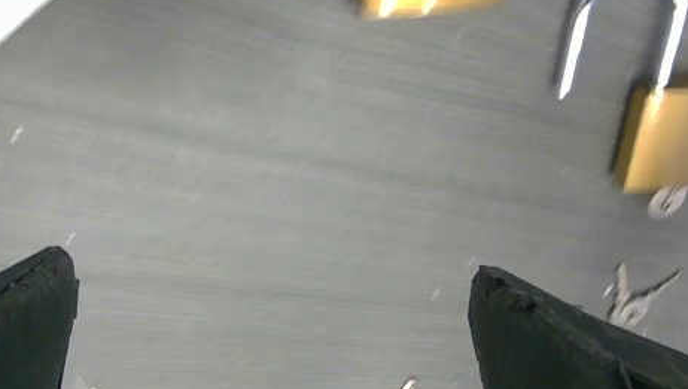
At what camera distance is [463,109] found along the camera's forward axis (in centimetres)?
27.8

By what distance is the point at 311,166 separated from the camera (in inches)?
10.32

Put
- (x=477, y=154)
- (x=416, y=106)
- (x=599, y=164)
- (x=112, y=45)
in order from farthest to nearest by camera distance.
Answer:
(x=599, y=164) > (x=477, y=154) > (x=416, y=106) > (x=112, y=45)

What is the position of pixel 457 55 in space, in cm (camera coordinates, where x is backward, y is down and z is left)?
(-26.4, -5.6, -4.5)

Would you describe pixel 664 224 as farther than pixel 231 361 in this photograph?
Yes

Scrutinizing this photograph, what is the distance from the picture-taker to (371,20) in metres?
0.24

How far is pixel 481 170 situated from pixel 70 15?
0.606ft

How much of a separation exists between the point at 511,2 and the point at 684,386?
0.686ft

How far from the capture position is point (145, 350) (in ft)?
0.90

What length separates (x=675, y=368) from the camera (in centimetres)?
8.9

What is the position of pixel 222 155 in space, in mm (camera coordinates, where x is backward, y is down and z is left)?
(-245, -15, 47)

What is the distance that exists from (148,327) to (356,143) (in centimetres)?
11.7

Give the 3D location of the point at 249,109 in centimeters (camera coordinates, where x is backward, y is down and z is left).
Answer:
(-24.0, -3.2, 3.6)

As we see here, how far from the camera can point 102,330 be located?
0.26 meters

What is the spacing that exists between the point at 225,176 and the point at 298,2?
7.1 centimetres

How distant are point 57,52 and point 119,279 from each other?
0.308 feet

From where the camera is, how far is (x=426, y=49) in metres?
0.26

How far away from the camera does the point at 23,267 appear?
0.13 meters

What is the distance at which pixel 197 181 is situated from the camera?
0.24m

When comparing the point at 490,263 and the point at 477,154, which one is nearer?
the point at 477,154

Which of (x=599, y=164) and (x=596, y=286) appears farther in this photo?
(x=596, y=286)

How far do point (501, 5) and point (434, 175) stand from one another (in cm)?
7.5

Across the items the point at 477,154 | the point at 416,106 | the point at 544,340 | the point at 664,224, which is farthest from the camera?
the point at 664,224
